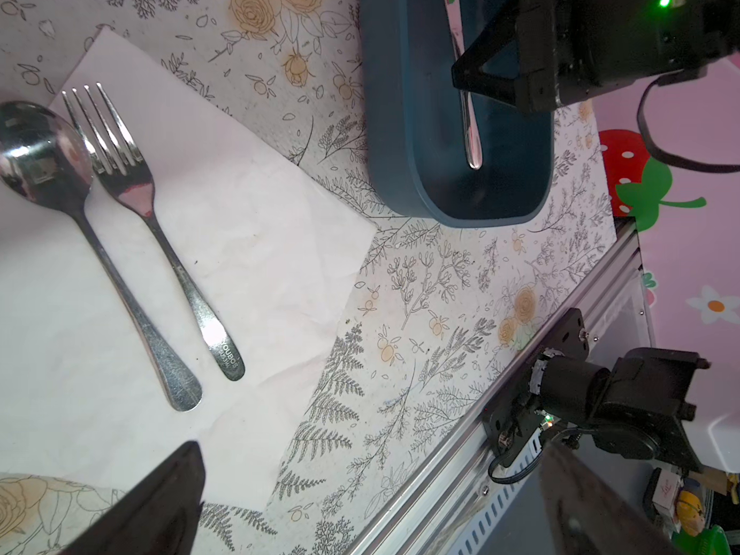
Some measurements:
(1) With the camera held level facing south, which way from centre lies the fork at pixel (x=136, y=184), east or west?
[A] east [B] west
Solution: [A] east
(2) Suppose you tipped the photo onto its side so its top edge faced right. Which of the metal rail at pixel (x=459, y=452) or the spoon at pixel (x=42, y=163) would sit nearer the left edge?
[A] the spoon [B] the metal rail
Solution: [B] the metal rail
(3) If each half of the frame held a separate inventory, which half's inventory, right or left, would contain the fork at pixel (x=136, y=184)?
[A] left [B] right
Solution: [A] left
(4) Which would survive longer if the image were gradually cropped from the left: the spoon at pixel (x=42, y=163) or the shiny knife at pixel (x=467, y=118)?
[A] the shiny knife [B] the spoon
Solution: [A] the shiny knife
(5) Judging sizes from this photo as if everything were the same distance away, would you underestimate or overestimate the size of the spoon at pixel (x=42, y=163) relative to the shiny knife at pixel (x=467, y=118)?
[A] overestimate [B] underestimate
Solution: [A] overestimate
